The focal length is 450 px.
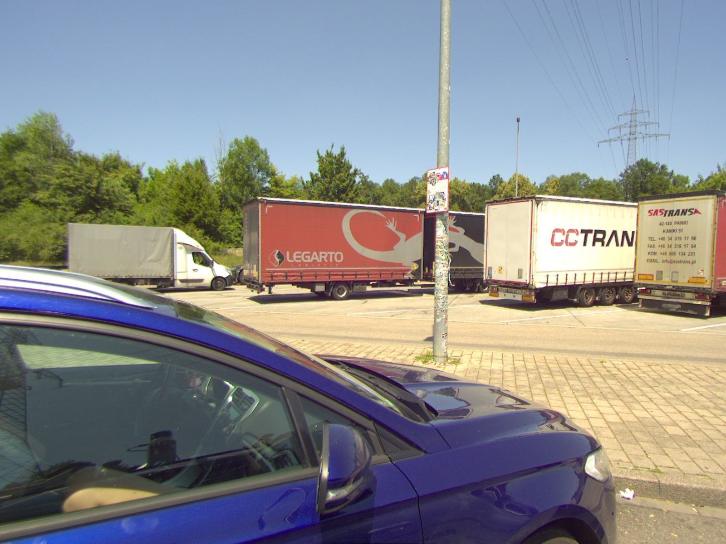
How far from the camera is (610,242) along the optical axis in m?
17.7

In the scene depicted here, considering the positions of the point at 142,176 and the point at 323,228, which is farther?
the point at 142,176

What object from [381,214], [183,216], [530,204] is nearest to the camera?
[530,204]

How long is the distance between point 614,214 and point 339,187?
1210 inches

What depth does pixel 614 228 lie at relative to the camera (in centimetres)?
1774

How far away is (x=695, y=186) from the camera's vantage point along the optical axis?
3693 centimetres

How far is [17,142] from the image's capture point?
1772 inches

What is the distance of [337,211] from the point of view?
62.4 feet

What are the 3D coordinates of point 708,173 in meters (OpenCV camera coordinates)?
(29.68, -8.15, 37.22)

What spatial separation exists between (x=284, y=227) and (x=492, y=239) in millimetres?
8240

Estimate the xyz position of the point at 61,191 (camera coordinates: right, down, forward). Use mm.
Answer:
(-24588, -6342, 37699)

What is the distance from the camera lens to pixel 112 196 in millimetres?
40840

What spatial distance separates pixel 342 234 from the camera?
1917 centimetres

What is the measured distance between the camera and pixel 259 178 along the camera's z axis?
41.6 m

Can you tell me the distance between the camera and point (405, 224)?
20611mm

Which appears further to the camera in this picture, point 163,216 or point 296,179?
point 296,179

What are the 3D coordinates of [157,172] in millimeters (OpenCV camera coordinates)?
(-20261, -9425, 45145)

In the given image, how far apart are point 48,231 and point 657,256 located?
34011 mm

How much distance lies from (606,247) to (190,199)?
31612 mm

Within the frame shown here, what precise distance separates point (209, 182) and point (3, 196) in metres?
16.9

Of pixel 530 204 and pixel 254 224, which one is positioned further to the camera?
pixel 254 224

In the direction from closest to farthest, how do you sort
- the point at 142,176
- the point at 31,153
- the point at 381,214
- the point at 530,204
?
the point at 530,204 → the point at 381,214 → the point at 31,153 → the point at 142,176

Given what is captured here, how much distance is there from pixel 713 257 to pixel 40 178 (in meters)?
46.4
